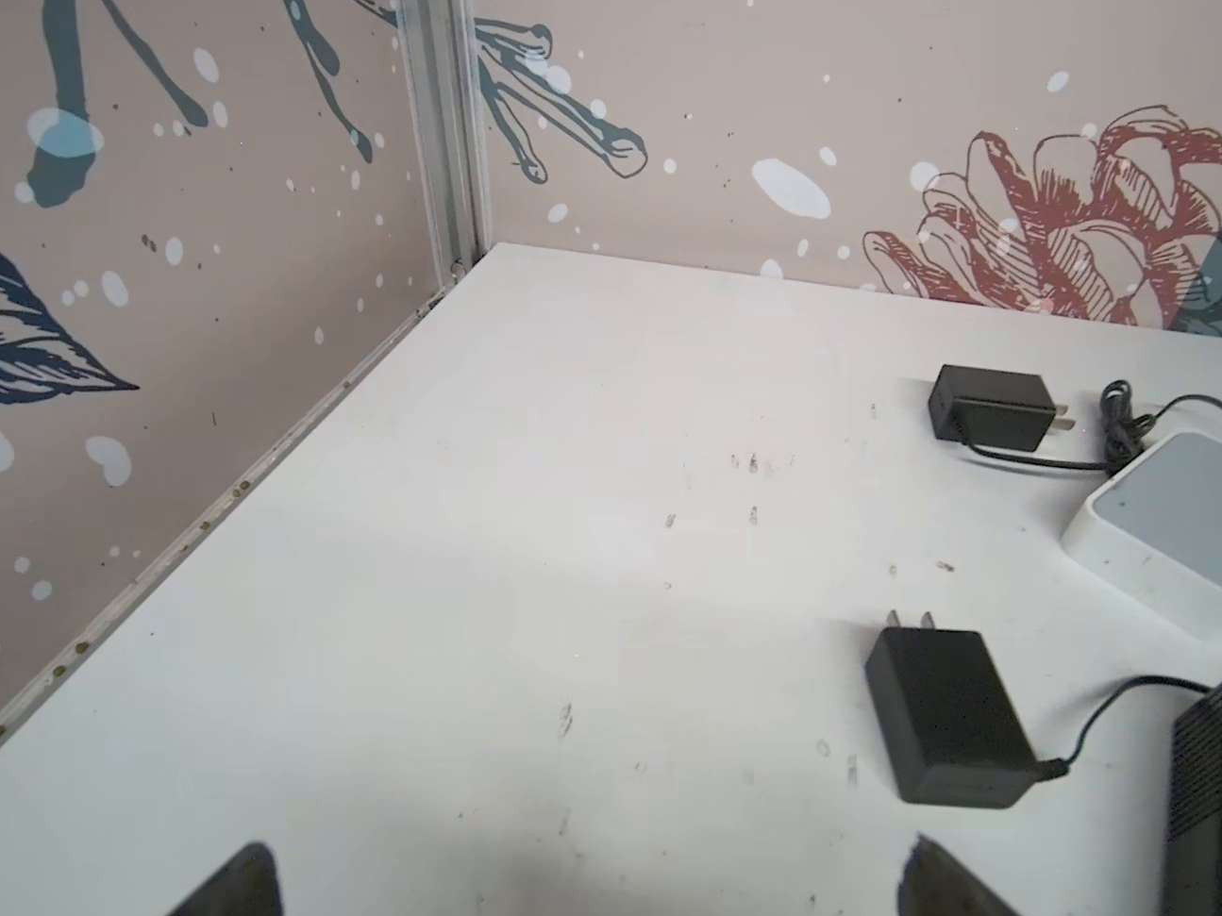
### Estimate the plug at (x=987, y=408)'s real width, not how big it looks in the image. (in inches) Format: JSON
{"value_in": 1.5}

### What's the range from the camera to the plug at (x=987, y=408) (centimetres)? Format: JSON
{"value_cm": 32.4}

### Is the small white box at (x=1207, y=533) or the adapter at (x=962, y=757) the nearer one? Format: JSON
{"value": "adapter"}

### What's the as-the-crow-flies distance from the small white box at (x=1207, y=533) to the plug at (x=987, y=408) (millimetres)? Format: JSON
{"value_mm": 99}

